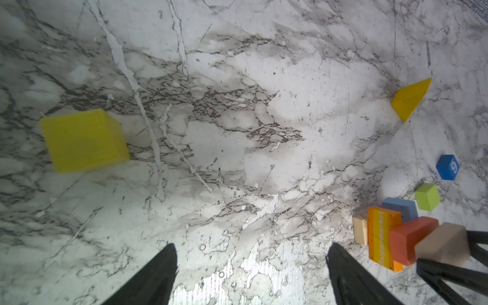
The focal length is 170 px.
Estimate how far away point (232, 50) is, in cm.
16.8
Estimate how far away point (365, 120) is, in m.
0.235
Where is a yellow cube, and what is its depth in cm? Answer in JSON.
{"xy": [84, 140], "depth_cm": 10.1}
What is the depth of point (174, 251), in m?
0.091
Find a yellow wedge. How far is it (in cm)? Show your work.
Location: (410, 99)
Opposite edges: (401, 88), (420, 102)
Size in pixels = √((420 − 401)² + (102 − 88)²) = 24 px
Physical size ≈ 3.4 cm
Depth = focal length × physical size / size in pixels = 170 × 3.4 / 24 = 24.1 cm
